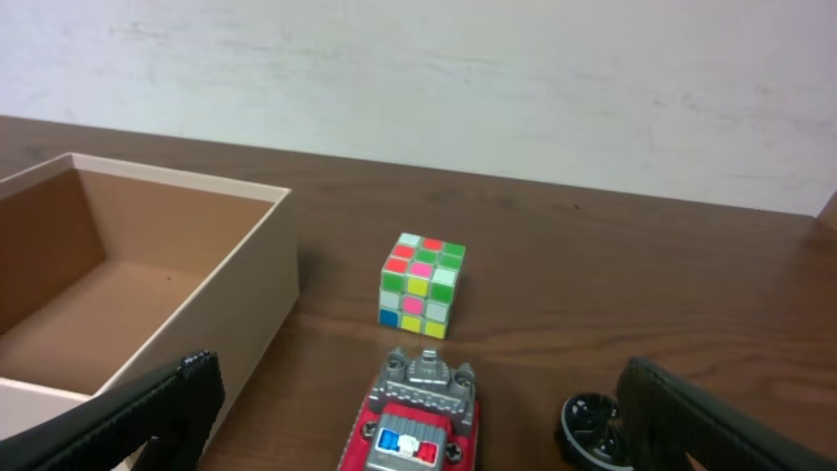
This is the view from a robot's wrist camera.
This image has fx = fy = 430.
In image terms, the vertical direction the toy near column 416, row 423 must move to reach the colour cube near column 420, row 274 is up.
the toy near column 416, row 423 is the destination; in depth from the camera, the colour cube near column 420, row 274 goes closer
